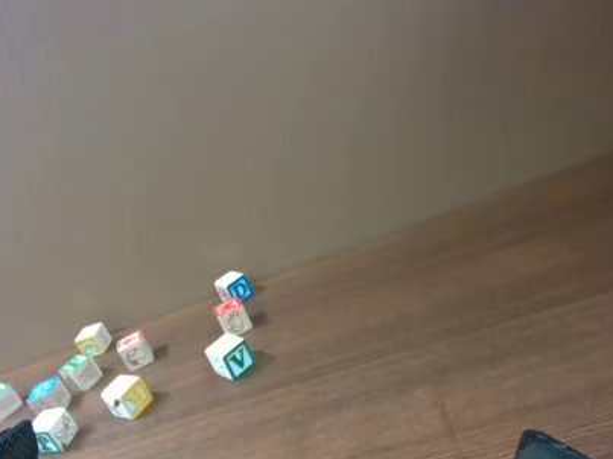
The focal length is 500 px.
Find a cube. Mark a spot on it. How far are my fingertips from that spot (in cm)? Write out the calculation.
Where the fingertips would meet: pixel (274, 453), depth ~ 9.5 cm
Cube: pixel (125, 395), depth ~ 45.9 cm
Forward = object depth - fingertip depth = 45.9 - 9.5 = 36.4 cm
Right of the fingertips ~ -13.9 cm
Down from the fingertips ~ 8.1 cm
Straight-line distance = sqrt(forward**2 + right**2 + down**2) = sqrt(36.4**2 + (-13.9)**2 + 8.1**2) = 39.8 cm
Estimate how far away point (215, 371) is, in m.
0.48
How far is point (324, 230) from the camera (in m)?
0.61
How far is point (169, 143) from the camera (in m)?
0.56
